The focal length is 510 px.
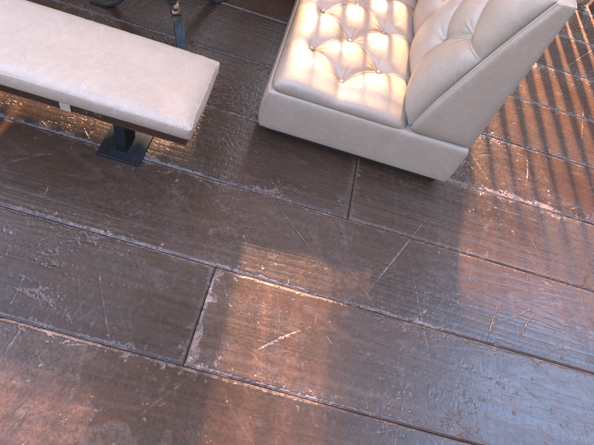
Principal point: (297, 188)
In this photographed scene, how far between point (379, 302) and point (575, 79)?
179 centimetres

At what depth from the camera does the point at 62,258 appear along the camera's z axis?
1.55 m

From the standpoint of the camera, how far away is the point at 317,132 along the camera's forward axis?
1.91 m

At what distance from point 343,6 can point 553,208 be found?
1.20 m

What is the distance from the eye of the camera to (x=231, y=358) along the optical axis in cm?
149

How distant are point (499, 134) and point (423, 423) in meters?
1.34

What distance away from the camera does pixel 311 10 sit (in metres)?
1.99

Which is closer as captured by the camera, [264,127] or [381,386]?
[381,386]

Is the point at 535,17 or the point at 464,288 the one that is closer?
the point at 535,17

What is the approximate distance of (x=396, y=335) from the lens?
1.65 m

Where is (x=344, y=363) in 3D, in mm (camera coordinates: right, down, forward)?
(144, 533, 1560)

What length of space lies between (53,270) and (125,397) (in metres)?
0.43

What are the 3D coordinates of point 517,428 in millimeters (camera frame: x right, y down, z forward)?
(674, 735, 1567)

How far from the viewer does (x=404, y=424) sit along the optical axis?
1.50 meters

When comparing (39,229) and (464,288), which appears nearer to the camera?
(39,229)

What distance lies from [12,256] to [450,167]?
150cm

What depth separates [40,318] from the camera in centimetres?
144

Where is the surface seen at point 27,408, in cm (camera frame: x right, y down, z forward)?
(-69, 56, 131)

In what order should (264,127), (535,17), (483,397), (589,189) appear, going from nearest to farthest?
(535,17) < (483,397) < (264,127) < (589,189)

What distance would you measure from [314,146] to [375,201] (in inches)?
12.8

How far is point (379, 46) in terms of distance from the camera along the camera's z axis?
1955 millimetres

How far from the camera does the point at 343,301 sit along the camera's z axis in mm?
1676

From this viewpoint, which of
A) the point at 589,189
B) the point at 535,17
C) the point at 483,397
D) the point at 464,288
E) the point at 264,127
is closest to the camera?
the point at 535,17
